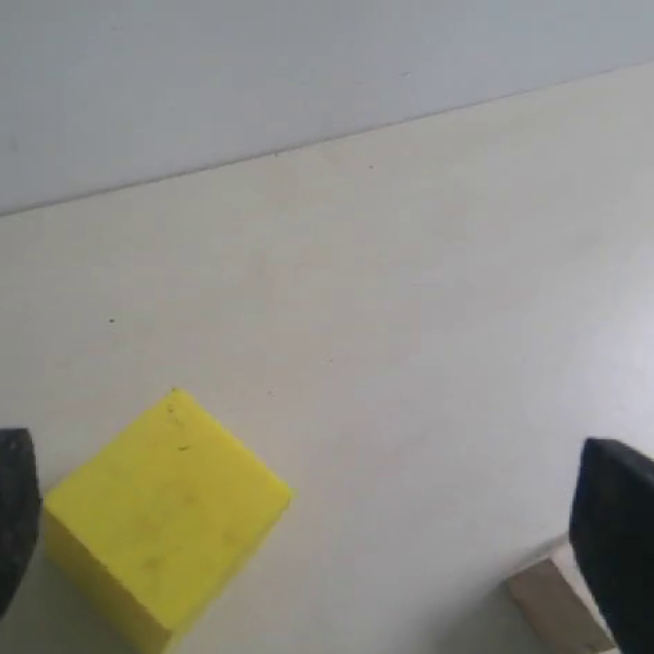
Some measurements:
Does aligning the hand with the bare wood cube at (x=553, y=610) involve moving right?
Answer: Yes.
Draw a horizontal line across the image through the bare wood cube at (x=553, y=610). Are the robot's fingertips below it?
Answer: No.
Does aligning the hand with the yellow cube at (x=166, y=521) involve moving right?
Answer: No.
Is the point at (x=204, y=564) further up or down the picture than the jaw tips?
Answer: Down.
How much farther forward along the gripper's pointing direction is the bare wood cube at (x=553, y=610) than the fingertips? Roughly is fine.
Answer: Approx. 0.12 m.
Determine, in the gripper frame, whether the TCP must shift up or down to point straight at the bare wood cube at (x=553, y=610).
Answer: Down.
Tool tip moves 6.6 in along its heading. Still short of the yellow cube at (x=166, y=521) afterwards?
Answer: No.
